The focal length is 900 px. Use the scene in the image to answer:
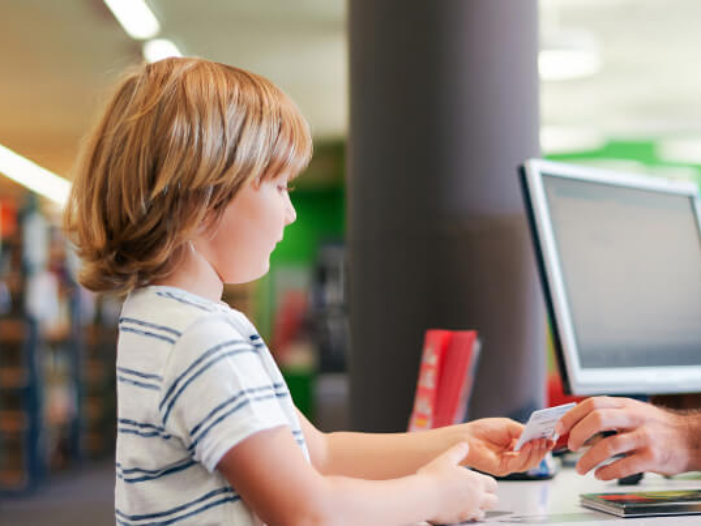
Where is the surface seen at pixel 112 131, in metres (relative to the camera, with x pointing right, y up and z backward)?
(-0.26, 0.15, -0.99)

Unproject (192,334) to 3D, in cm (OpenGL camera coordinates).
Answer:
(-15, -7, -87)

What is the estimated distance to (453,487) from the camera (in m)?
0.96

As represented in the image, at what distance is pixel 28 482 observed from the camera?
6.32m

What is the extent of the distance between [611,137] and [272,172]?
878 centimetres

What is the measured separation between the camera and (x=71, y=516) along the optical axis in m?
5.47

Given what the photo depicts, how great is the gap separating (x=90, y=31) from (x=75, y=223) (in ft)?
16.7

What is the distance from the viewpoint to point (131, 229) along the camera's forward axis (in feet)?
3.12

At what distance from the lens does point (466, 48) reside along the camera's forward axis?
165 centimetres

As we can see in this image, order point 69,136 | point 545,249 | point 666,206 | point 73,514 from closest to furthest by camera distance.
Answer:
1. point 545,249
2. point 666,206
3. point 73,514
4. point 69,136

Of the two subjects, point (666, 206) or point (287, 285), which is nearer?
point (666, 206)

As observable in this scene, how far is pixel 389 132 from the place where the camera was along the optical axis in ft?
5.50

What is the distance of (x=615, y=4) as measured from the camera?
214 inches

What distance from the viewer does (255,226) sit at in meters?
1.00

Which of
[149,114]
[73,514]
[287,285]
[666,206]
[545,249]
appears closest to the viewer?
[149,114]

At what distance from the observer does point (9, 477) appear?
257 inches

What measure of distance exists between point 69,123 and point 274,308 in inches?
133

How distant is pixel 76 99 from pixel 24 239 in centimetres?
162

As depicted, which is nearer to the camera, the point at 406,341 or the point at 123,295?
the point at 123,295

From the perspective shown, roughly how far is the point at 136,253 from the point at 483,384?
81 centimetres

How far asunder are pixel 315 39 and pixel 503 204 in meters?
4.70

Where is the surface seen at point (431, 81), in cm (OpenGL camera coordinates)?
(15, 33, -166)

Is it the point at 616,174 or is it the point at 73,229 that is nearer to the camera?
the point at 73,229
